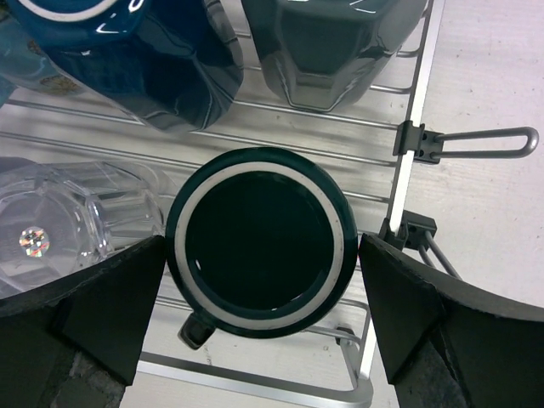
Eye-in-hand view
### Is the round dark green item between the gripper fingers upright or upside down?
upside down

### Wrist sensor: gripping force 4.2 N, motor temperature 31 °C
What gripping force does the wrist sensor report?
4.2 N

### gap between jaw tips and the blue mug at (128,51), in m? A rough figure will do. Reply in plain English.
Straight-line range from the fingertips to the blue mug at (128,51): 0.10 m.

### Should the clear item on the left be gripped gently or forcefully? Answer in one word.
gently

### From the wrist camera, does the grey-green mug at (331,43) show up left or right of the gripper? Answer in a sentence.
With respect to the fingers, the grey-green mug at (331,43) is located on the right.

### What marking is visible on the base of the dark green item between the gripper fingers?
a pale ring

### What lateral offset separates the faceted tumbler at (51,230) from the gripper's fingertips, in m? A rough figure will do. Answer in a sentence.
The off-center distance of the faceted tumbler at (51,230) from the gripper centerline is 0.09 m to the left.

